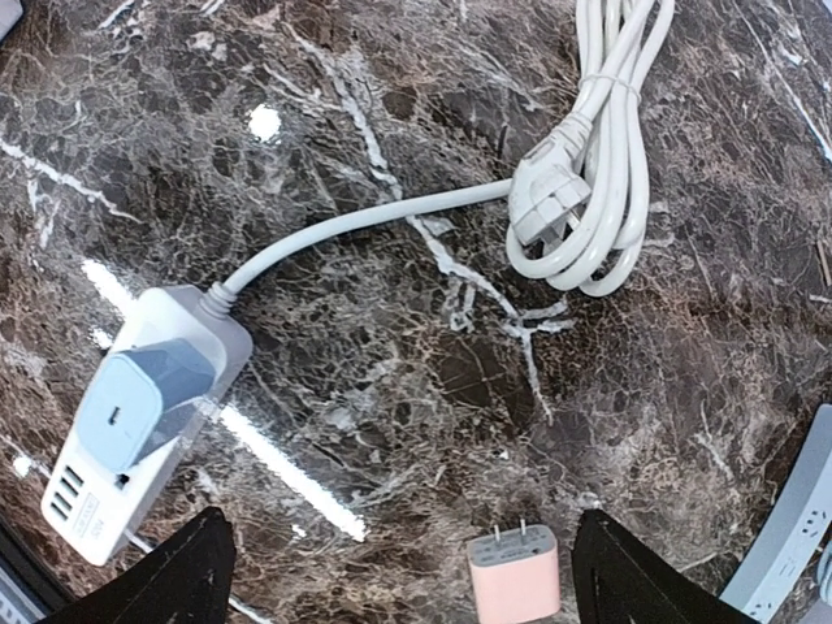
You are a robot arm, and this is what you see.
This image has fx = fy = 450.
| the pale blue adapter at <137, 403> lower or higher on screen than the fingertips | higher |
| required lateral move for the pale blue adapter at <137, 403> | left |
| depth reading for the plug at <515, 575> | 6.9 in |
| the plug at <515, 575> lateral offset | right 2.0 in |
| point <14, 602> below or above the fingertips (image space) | below |
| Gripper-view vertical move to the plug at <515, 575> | down |
